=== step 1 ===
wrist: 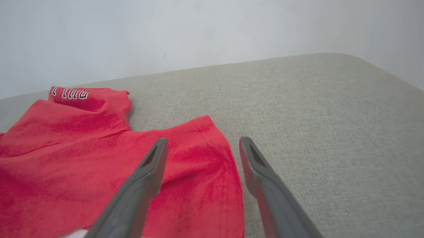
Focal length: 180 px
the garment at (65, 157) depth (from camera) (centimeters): 16.7
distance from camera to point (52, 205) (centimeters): 14.3
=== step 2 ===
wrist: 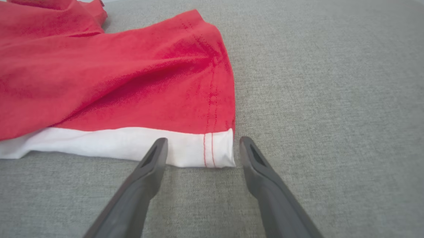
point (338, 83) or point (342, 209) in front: point (342, 209)
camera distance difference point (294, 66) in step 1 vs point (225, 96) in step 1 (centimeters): 7.8
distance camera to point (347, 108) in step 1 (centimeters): 22.7
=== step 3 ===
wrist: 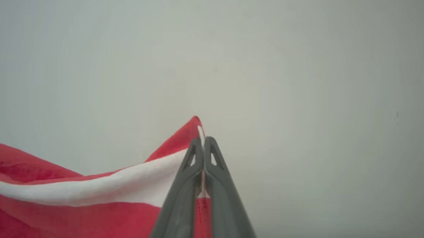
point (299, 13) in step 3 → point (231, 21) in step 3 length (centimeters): 13.8
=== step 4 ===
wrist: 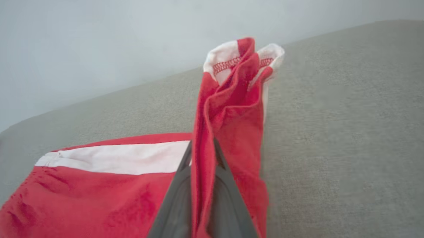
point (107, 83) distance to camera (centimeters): 56.5
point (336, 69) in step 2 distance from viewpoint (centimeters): 14.5
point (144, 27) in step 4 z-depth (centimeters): 44.7
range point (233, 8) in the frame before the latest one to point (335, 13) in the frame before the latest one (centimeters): 20.4
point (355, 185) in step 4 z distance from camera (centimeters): 13.6
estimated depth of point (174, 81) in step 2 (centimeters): 14.5
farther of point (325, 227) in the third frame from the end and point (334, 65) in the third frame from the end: point (334, 65) in the third frame from the end
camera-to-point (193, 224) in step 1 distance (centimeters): 13.1
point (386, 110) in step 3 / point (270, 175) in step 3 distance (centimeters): 27.8
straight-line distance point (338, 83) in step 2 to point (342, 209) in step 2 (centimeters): 9.2
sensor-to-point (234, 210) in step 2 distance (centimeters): 9.4
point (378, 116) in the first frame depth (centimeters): 21.0
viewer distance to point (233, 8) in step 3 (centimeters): 40.8
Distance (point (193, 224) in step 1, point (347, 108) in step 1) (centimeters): 23.0
